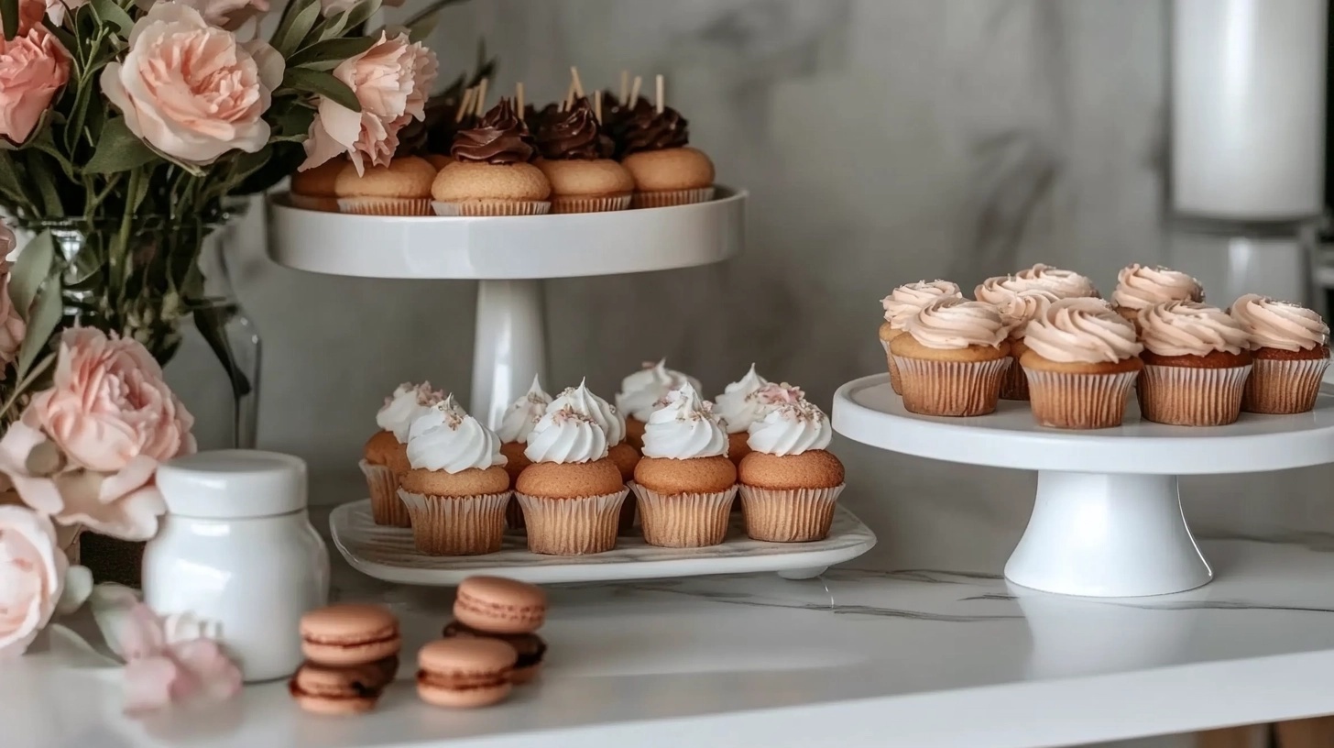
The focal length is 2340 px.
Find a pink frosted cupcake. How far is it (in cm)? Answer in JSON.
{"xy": [1191, 365], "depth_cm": 130.8}
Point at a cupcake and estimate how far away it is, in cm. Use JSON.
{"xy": [684, 475], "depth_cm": 136.0}
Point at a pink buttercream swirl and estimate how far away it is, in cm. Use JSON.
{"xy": [1082, 333], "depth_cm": 130.3}
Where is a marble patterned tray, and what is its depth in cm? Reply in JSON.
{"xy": [585, 568], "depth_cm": 133.3}
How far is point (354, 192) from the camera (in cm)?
143.6
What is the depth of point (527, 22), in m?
1.744
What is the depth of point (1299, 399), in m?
1.338
